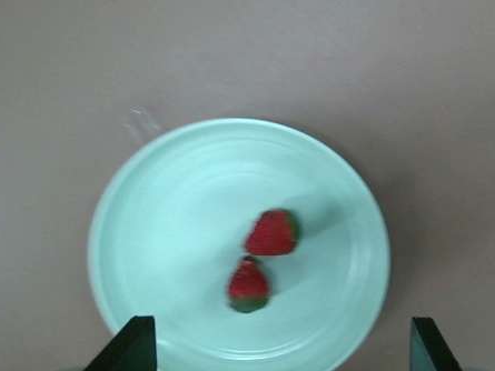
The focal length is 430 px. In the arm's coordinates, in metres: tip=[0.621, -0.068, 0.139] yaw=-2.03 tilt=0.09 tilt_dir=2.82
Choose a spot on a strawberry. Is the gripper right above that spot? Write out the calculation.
Strawberry: at (275, 236)
Going straight down, the gripper lands at: (293, 225)
Gap right in the picture ≈ -0.013 m
Gap up in the picture ≈ -0.004 m
Picture right, in the arm's axes = (cos(yaw), sin(yaw)) = (cos(-2.03), sin(-2.03)) = (-0.443, -0.896)
Picture up, in the arm's axes = (-sin(yaw), cos(yaw)) = (0.896, -0.443)
Move = gap right × picture right + gap up × picture up = -0.013 × (-0.443, -0.896) + (-0.004) × (0.896, -0.443) = (0.002, 0.013) m
Goal = tip + move = (0.621, -0.068) + (0.002, 0.013) = (0.623, -0.055) m
Distance to move = √(0.002² + 0.013²) = 0.013 m
Lined up (within 0.02 m)? 0.013 < 0.02, so yes
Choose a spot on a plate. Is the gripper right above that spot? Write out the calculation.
Plate: at (176, 214)
Going straight down, the gripper lands at: (293, 225)
Gap right in the picture ≈ -0.083 m
Gap up in the picture ≈ 0.004 m
Picture right, in the arm's axes = (cos(yaw), sin(yaw)) = (cos(-2.03), sin(-2.03)) = (-0.443, -0.896)
Picture up, in the arm's axes = (-sin(yaw), cos(yaw)) = (0.896, -0.443)
Move = gap right × picture right + gap up × picture up = -0.083 × (-0.443, -0.896) + 0.004 × (0.896, -0.443) = (0.040, 0.073) m
Goal = tip + move = (0.621, -0.068) + (0.040, 0.073) = (0.661, 0.005) m
Distance to move = √(0.040² + 0.073²) = 0.083 m
Lined up (within 0.02 m)? 0.083 ≥ 0.02, so no
